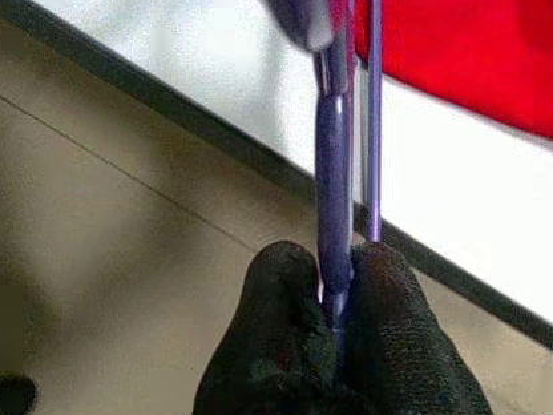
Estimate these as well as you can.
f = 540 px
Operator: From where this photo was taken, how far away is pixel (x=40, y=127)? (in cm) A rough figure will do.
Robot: 86 centimeters
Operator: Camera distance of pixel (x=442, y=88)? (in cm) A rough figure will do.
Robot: 19 centimeters
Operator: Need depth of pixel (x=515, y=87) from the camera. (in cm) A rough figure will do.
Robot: 20 centimeters
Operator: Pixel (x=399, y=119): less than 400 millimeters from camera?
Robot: yes
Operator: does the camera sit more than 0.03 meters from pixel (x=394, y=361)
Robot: yes
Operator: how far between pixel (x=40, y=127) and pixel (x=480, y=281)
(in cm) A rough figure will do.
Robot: 84 centimeters
